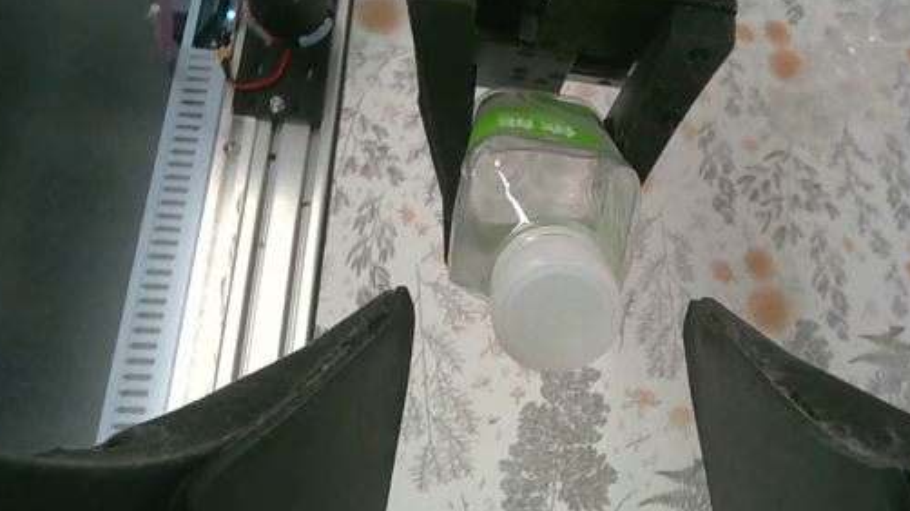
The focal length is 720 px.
Input: What distance is the cap seen at [557, 301] from the robot's fingertips? (Unit: inches)
Output: Around 0.8 inches.
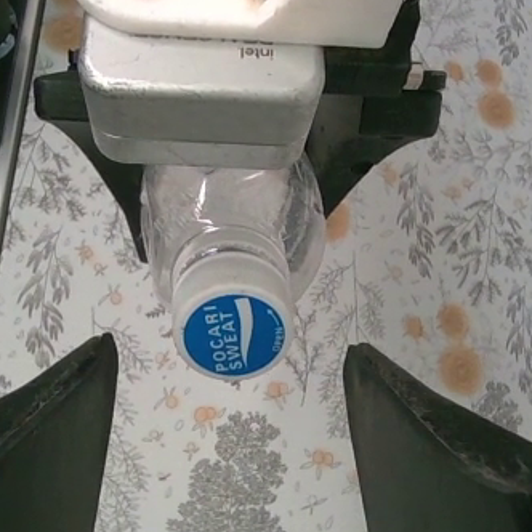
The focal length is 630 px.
Input: What distance is the blue cap seen at [234, 326] from the robot's fingertips? (Unit: inches)
Output: Around 0.3 inches.
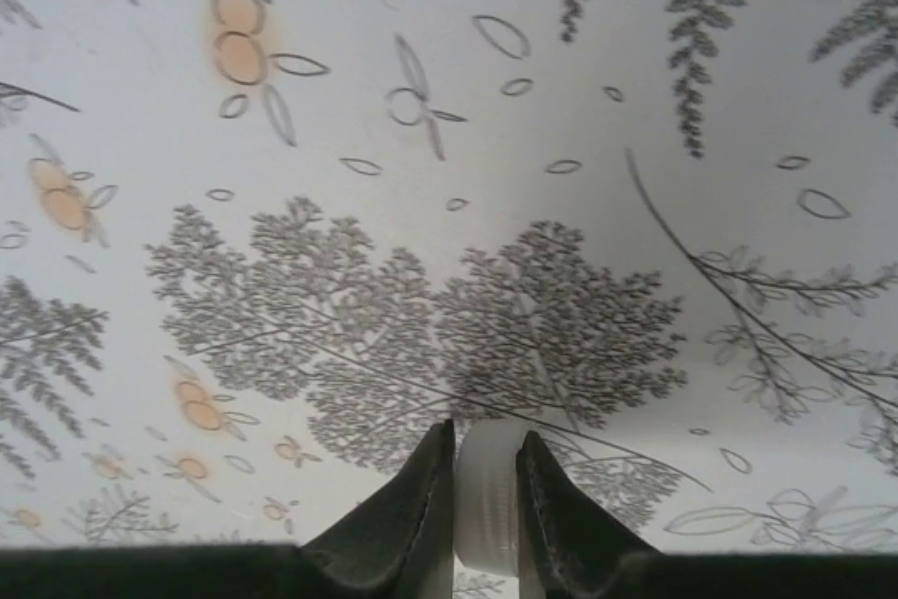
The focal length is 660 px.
Input: What distance is the small white ribbed bottle cap seen at [488, 493] from the robot's fingertips? (Unit: inches)
Output: Around 0.7 inches.
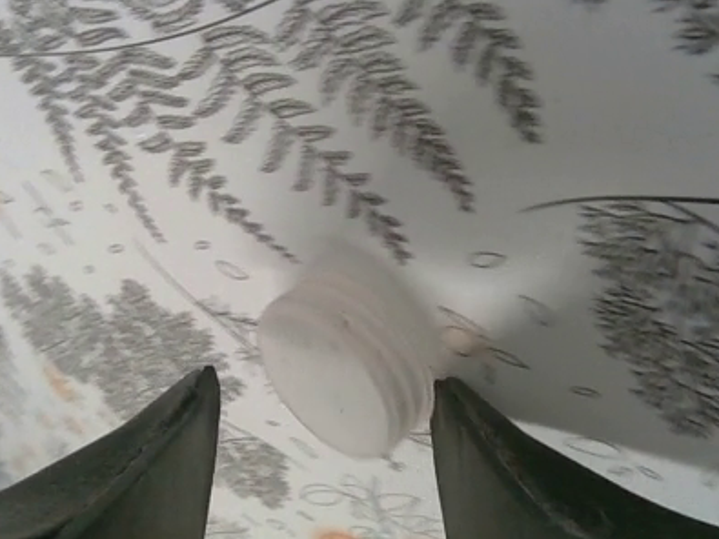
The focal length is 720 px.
Input: What distance is the white cap seen at [344, 350] from the robot's fingertips? (Unit: inches)
Output: Around 0.4 inches.
